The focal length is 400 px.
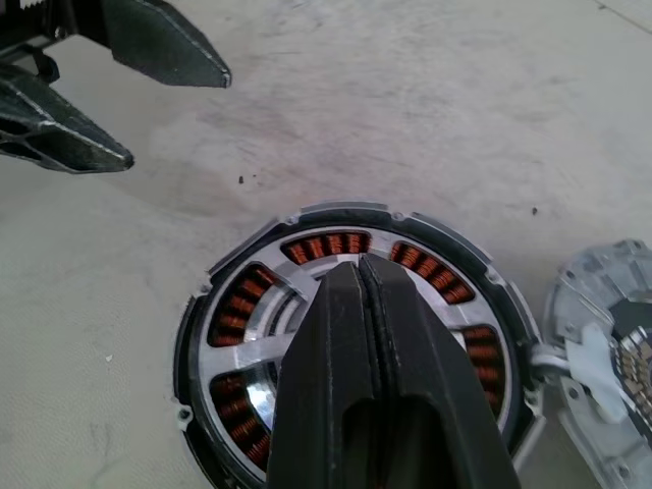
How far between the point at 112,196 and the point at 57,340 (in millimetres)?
63

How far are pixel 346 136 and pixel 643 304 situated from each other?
125 mm

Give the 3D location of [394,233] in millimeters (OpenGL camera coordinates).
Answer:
(23, 3, -126)

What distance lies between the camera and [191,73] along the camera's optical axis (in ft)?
0.519

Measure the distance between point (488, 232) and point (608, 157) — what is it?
7.1 cm

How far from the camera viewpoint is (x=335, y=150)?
0.586 ft

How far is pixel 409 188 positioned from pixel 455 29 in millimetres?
131

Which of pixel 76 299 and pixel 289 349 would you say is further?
pixel 76 299

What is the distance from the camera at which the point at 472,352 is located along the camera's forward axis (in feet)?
0.347

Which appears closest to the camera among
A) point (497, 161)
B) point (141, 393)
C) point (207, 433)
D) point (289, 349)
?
point (289, 349)

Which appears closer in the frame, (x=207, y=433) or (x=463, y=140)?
(x=207, y=433)

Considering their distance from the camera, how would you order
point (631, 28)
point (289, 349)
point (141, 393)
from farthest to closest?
point (631, 28), point (141, 393), point (289, 349)

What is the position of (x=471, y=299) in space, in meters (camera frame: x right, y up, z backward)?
(0.042, -0.015, -0.111)

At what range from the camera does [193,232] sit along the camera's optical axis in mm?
156

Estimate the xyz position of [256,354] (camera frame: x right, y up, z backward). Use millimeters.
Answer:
(-17, -29, -104)

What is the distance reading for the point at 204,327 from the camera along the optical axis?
0.354 ft

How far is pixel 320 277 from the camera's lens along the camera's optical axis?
4.60 inches

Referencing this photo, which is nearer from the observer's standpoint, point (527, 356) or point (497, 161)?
point (527, 356)

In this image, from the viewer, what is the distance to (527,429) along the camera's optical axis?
94 mm

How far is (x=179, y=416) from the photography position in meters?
0.097

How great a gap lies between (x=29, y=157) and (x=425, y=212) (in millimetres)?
134

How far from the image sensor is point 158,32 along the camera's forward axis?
15.1cm

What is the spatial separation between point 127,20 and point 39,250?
0.308 feet
